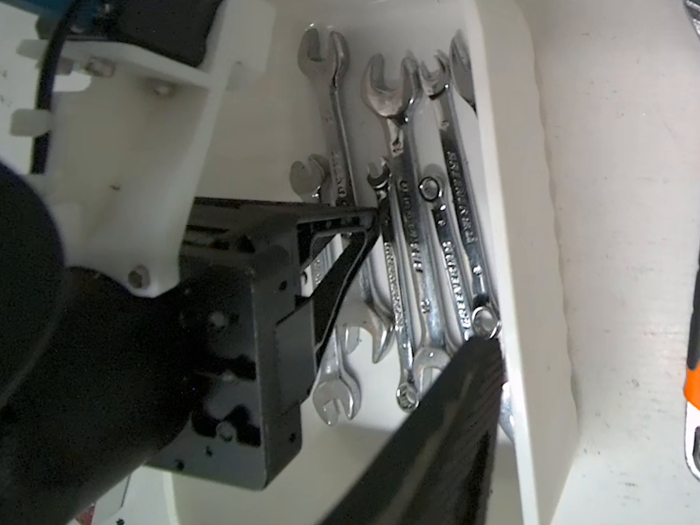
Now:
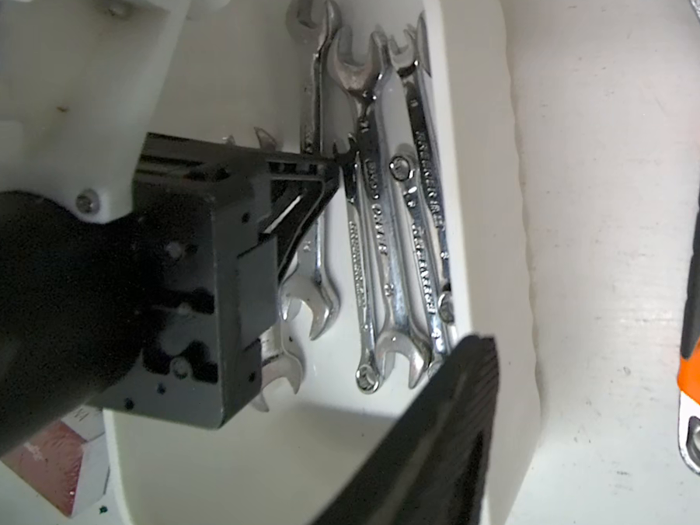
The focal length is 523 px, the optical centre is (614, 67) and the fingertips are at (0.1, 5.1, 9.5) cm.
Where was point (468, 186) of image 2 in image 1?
[510, 205]
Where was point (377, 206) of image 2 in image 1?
[412, 225]
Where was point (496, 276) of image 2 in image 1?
[535, 290]
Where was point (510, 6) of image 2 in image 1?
[536, 33]
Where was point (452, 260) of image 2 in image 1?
[491, 275]
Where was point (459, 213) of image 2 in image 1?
[504, 230]
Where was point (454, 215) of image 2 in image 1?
[497, 233]
